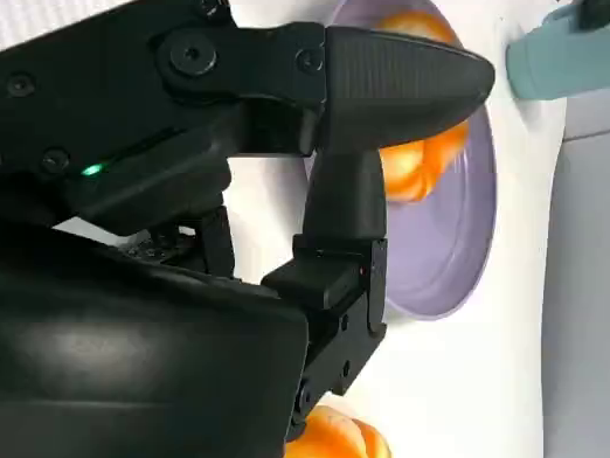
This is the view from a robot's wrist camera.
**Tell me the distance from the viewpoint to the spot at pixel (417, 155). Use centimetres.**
27.8 cm

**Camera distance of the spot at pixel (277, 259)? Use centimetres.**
23.3 cm

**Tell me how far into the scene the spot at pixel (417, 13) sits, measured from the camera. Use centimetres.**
29.8 cm

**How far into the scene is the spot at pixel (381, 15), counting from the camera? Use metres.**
0.291 m

